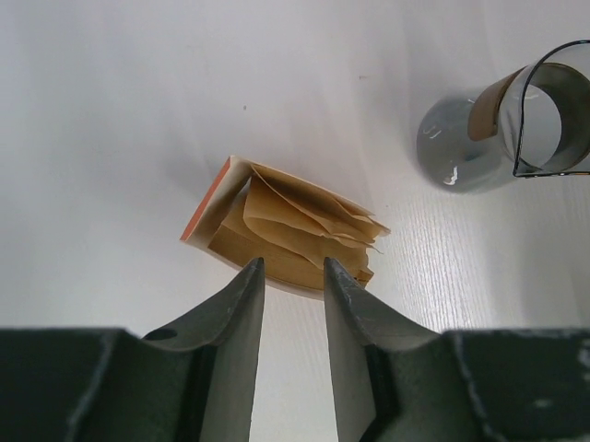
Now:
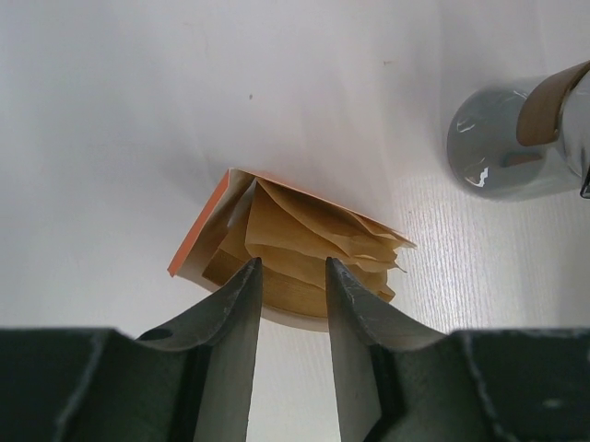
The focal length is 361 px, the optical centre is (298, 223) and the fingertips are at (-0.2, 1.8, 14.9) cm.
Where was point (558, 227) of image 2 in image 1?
[517, 217]
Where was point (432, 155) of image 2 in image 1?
[405, 156]
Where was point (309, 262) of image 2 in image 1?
[295, 236]
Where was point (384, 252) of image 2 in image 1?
[363, 237]
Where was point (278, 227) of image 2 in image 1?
[271, 207]
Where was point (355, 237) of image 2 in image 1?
[337, 223]
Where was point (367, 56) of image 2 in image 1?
[344, 72]
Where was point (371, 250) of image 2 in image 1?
[352, 232]
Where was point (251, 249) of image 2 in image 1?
[248, 222]
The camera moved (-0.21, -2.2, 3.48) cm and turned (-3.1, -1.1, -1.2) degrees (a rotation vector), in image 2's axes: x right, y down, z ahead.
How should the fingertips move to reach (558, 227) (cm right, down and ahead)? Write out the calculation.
Match in image 1: (517, 217)
Lens distortion: small
Corrected for the turn = (517, 217) rotated by (3.1, 1.1, 1.2) degrees = (527, 202)
Parallax in x = 527 − 558 = -31 px
Pixels from centre = 527 − 298 = 229 px
Depth = (focal length × move right − pixels from centre × move ahead) ÷ parallax = (361 × (-0.21) − 229 × 3.48) ÷ (-31) = (-75.81 − 796.92) ÷ (-31) = -872.73 ÷ (-31) = 28.2 cm
Right of the camera ≈ 20.6 cm
Down from the camera ≈ 0.3 cm
Offset = (right, down, depth) − fingertips = (20.6, 0.3, 28.2) − (-0.2, 1.8, 14.9) = (20.8, -1.5, 13.3) cm
Would closing now pinch that exact spot? no
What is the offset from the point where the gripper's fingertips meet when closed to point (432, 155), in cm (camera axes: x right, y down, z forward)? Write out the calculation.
Match in image 1: (405, 156)
Lens distortion: small
Corrected for the turn = (405, 156) rotated by (3.1, 1.1, 1.2) degrees = (415, 137)
Parallax in y = 137 − 155 = -18 px
Pixels from centre = 137 − 223 = -86 px
Depth = (focal length × move down − pixels from centre × move ahead) ÷ parallax = (361 × (-2.2) − (-86) × 3.48) ÷ (-18) = (-794.2 − (-299.28)) ÷ (-18) = -494.92 ÷ (-18) = 27.5 cm
Right of the camera ≈ 10.3 cm
Down from the camera ≈ -5.3 cm
Offset = (right, down, depth) − fingertips = (10.3, -5.3, 27.5) − (-0.2, 1.8, 14.9) = (10.5, -7.1, 12.6) cm
Would closing now pinch that exact spot? no
